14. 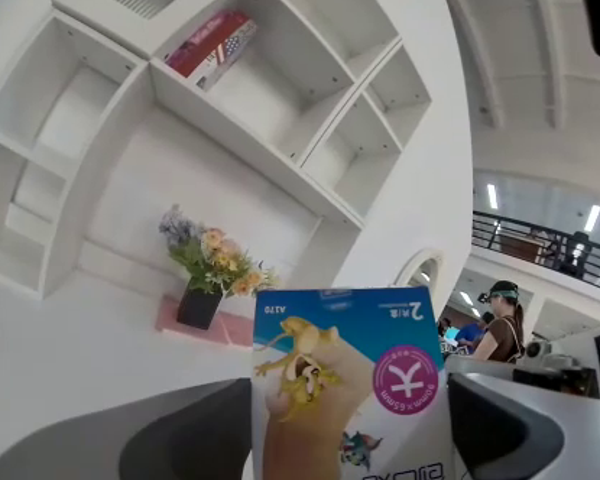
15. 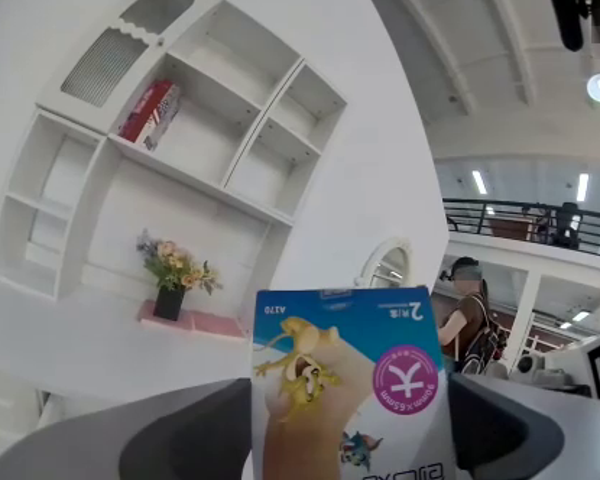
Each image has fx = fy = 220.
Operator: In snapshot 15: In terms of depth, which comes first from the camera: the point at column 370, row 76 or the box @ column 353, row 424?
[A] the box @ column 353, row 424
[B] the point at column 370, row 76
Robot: A
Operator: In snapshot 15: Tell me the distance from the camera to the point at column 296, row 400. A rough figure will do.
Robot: 3 in
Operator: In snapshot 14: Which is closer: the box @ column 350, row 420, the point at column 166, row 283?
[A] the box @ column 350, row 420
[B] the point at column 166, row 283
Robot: A
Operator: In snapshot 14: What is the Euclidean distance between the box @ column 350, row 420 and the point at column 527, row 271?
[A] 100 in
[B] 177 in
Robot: B
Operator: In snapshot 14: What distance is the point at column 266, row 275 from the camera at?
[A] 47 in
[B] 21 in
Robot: B
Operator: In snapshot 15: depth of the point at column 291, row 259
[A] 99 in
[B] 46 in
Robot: B
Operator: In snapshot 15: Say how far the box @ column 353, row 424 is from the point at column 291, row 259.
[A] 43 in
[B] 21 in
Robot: A
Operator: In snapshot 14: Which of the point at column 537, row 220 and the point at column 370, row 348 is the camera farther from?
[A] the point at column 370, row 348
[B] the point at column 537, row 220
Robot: B
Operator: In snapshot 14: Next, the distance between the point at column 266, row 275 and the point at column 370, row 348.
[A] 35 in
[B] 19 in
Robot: B
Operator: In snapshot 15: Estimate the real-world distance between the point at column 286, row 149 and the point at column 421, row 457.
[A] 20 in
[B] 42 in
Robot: B
